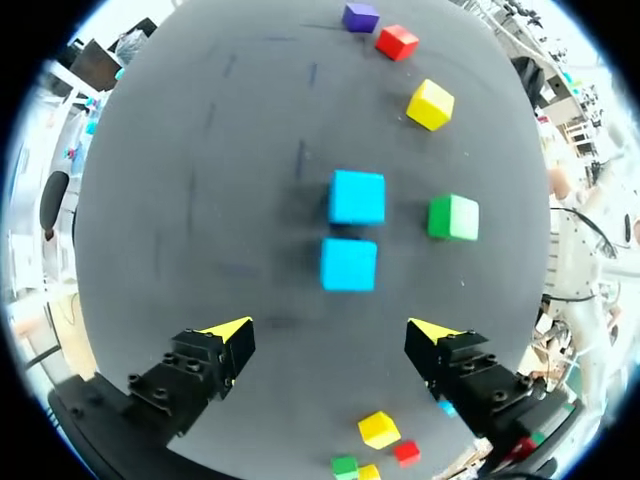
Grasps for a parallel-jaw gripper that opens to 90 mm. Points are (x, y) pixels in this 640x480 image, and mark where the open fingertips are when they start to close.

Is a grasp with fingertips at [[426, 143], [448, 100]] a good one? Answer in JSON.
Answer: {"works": true}

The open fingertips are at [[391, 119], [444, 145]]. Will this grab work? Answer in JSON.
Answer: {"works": false, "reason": "slips"}

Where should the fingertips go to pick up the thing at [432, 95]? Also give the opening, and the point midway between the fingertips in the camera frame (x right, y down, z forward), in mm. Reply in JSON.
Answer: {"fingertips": [[400, 93], [448, 125]], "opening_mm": 54, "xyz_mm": [87, -123, 148]}

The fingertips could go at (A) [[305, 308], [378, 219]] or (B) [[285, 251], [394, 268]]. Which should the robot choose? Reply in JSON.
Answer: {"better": "B", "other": "blocked"}

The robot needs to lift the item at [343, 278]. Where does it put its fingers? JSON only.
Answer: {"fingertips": [[304, 260], [380, 262]]}

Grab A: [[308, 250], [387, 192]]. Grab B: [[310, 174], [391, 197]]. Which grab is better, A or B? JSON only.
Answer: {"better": "B", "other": "blocked"}

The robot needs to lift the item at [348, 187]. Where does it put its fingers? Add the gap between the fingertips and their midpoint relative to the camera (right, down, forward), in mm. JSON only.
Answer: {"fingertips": [[312, 201], [386, 204]], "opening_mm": 53, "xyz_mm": [15, -29, 144]}

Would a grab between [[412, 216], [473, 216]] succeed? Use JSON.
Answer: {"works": true}

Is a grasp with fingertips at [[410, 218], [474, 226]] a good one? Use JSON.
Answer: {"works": true}

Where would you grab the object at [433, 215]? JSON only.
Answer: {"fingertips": [[448, 268], [454, 178]]}

